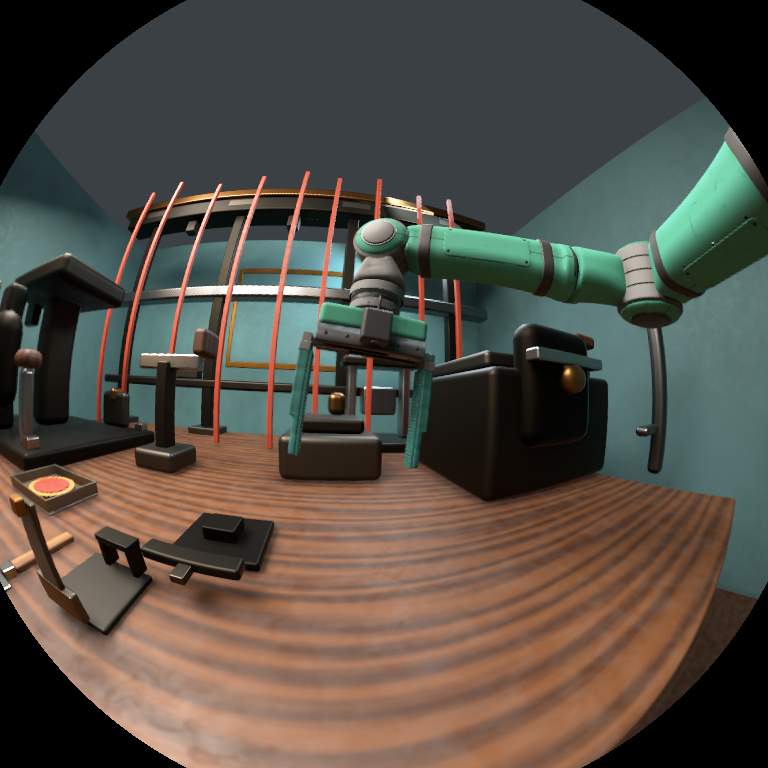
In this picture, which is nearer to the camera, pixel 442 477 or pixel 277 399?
pixel 442 477

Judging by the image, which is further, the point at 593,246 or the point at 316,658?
the point at 593,246

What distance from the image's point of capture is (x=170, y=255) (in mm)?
2401

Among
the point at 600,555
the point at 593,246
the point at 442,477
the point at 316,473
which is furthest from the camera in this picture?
the point at 593,246

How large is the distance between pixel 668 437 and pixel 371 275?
6.383 feet

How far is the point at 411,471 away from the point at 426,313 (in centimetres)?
141.2

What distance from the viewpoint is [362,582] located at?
336mm

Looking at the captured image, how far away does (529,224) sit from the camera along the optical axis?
2.155 metres

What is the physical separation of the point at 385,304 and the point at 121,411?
1.575 metres

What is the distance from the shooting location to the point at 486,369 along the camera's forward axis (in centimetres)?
72.6

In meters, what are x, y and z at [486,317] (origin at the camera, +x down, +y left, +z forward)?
(-0.585, -0.901, 2.118)

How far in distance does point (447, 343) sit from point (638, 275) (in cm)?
189.8

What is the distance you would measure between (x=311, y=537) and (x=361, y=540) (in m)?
0.107

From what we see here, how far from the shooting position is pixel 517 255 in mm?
263

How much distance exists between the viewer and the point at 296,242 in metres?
2.824

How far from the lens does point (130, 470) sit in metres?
0.578

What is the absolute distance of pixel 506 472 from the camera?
678mm

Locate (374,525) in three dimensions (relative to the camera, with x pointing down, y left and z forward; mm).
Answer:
(337, 23, 557)

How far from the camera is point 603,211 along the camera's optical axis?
1.233 metres

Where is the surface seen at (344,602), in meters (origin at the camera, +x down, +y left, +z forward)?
(0.318, 0.057, 0.282)

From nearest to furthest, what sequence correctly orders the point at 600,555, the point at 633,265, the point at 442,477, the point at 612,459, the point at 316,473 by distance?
1. the point at 633,265
2. the point at 600,555
3. the point at 316,473
4. the point at 442,477
5. the point at 612,459

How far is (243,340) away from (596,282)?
3062mm

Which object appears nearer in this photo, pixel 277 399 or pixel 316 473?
pixel 316 473
